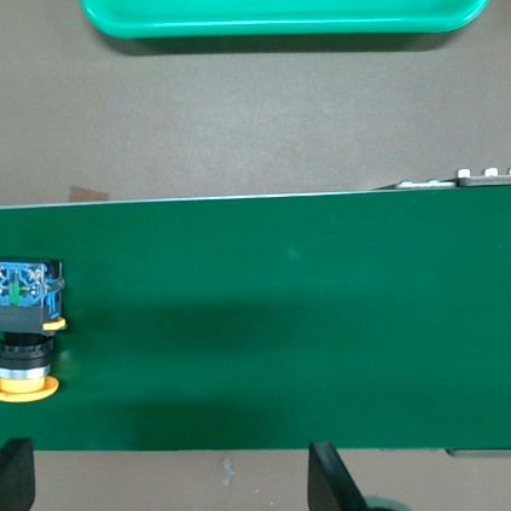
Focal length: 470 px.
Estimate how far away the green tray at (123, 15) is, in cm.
28.8
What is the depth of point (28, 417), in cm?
28.1
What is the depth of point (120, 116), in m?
0.323
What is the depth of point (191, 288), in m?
0.266
